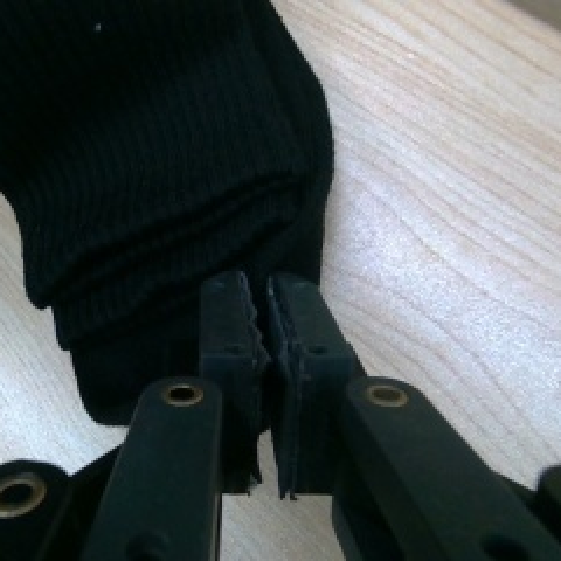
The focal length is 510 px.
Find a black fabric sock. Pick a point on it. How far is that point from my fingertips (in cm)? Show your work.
Where the fingertips would meet: pixel (251, 319), depth: about 11.2 cm
Black fabric sock: pixel (132, 111), depth: about 11.3 cm
Forward = object depth - fingertip depth = 11.3 - 11.2 = 0.1 cm
Right of the fingertips: about -2.6 cm
Down from the fingertips: about -4.6 cm
Total distance = sqrt(forward^2 + right^2 + down^2) = sqrt(0.1^2 + (-2.6)^2 + (-4.6)^2) = 5.3 cm
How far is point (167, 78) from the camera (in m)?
0.110
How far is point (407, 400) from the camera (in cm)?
6.6
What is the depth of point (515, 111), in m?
0.122
